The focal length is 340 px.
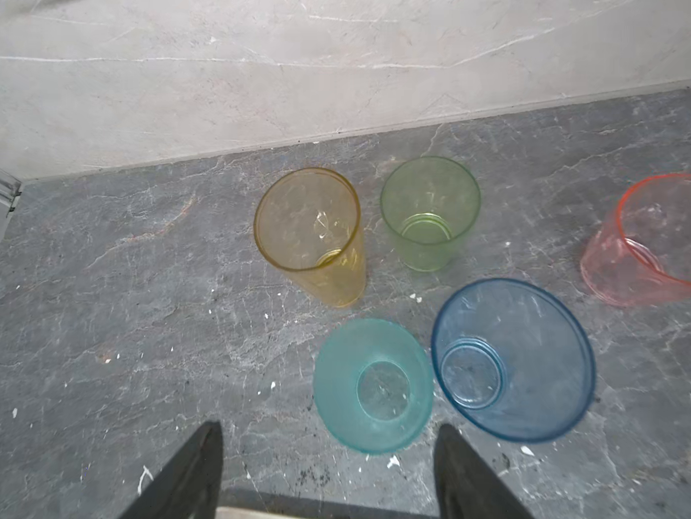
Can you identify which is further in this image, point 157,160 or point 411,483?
point 157,160

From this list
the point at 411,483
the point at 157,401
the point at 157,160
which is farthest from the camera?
the point at 157,160

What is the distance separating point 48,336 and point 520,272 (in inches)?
22.64

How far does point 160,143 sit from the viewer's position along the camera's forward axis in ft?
1.598

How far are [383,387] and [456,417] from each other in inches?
2.67

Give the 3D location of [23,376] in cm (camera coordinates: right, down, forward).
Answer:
(-41.0, 13.8, 40.6)

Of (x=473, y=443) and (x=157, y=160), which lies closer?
(x=473, y=443)

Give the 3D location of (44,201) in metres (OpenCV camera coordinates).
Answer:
(-0.490, -0.090, 0.512)

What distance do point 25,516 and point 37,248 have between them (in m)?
0.329

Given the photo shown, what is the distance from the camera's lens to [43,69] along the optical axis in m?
0.376

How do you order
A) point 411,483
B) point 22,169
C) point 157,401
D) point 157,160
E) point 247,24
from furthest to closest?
1. point 22,169
2. point 157,160
3. point 157,401
4. point 247,24
5. point 411,483

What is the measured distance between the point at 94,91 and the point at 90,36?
0.263 ft

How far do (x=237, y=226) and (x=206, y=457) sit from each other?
370 millimetres

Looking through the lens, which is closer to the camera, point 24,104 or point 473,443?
point 473,443

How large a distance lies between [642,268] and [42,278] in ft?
2.213

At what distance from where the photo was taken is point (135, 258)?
1.437ft

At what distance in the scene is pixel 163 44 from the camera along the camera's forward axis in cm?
35.2

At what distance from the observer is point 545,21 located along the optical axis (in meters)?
0.342

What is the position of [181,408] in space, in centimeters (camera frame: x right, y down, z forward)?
(-17.7, 15.0, 35.6)

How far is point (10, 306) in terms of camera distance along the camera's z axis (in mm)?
449

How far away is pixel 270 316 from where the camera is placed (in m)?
0.375

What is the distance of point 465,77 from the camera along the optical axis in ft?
1.301

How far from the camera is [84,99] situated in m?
0.415
